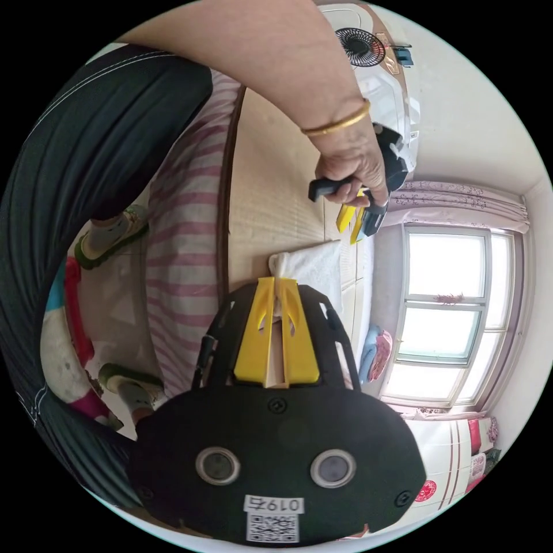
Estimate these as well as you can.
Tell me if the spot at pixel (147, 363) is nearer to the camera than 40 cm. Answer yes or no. No.
